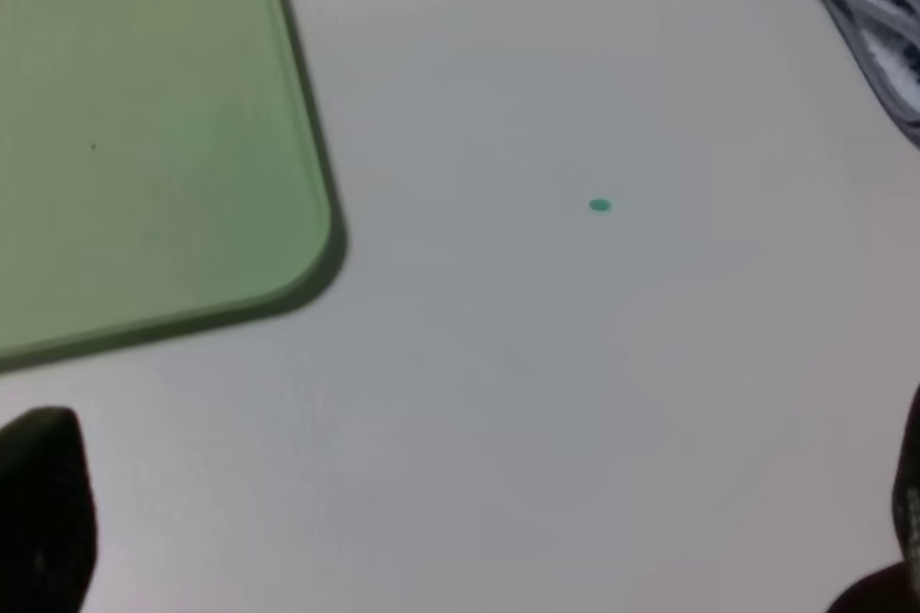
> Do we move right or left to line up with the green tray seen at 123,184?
From the hand's current position, the green tray seen at 123,184 is to the left.
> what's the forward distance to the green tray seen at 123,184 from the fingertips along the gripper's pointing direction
The along-axis distance from the fingertips to the green tray seen at 123,184 works out to 0.263m.
